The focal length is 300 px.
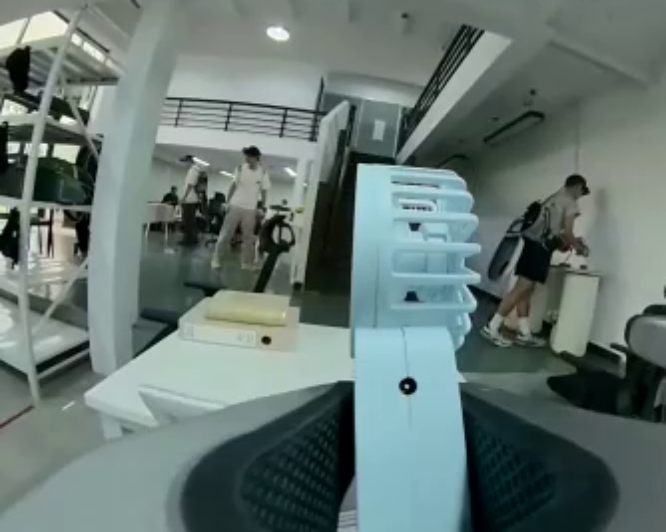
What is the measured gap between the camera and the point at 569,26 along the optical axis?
1264 millimetres

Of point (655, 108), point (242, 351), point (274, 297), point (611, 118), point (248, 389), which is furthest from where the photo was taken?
point (611, 118)

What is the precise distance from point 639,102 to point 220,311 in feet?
10.584

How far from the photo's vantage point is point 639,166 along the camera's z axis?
1.564 m

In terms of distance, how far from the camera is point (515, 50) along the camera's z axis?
1.609m

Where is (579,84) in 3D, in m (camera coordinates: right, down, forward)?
(2.325, -1.741, 1.967)

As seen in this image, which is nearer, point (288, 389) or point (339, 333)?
point (288, 389)

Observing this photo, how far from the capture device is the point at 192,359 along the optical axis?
0.689 m

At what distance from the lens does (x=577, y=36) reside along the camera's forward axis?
50.47 inches

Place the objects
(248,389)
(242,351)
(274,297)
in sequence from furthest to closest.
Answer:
(274,297)
(242,351)
(248,389)

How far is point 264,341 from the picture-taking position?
0.797 meters

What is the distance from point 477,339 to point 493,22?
98.08 inches

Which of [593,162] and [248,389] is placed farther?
[593,162]

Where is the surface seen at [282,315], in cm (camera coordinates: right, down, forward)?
(-13.8, 13.5, 81.9)

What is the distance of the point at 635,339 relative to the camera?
0.120 metres

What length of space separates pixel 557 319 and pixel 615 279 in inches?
24.11

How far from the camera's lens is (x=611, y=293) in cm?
186.3

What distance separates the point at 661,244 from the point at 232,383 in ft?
8.871

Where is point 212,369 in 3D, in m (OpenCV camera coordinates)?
(-0.275, 0.235, 0.666)

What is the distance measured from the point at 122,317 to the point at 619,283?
142.06 inches

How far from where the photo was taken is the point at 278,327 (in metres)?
0.816

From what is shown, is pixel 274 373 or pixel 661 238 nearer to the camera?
pixel 274 373

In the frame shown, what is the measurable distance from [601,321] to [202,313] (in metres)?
2.882
